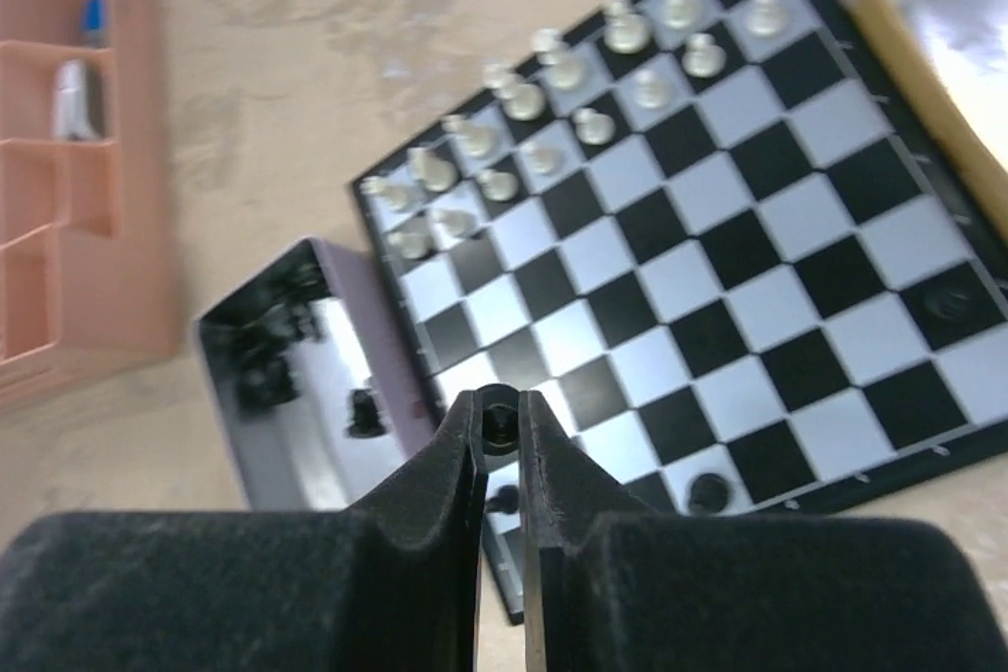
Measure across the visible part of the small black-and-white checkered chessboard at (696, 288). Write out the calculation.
Real size ≈ 24.7 cm
Edges: (564, 93), (844, 506)
Size in the image = sqrt((844 - 564)^2 + (506 - 93)^2) = 499 px
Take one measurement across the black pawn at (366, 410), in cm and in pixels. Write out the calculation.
Real size ≈ 2.9 cm
Edges: (366, 391), (366, 438)
Size in the image = 438 - 391 = 47 px
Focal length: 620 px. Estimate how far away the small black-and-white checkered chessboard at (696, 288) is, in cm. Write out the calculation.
Distance from the camera = focal length * real size / size in the image = 620 * 24.7 / 499 = 30.7 cm
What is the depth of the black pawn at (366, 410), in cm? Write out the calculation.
Distance from the camera = focal length * real size / size in the image = 620 * 2.9 / 47 = 38.3 cm
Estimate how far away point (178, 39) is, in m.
0.508
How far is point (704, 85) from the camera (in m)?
0.307
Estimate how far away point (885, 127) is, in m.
0.273
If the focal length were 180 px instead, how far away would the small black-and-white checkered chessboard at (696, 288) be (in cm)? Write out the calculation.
Distance from the camera = focal length * real size / size in the image = 180 * 24.7 / 499 = 8.9 cm
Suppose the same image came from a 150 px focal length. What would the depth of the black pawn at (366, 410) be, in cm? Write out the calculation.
Distance from the camera = focal length * real size / size in the image = 150 * 2.9 / 47 = 9.3 cm
